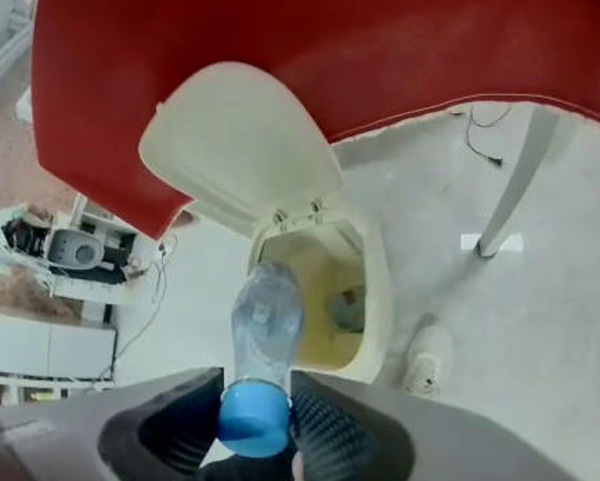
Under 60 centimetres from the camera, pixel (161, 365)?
No
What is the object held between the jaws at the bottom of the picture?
It is a clear plastic bottle with a blue cap.
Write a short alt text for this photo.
A gripper holds a plastic bottle over an open cream bin on a pale floor, beside a red-covered surface.
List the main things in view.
Gripper, plastic bottle, open bin, red cover, white shoe, cables, pale floor
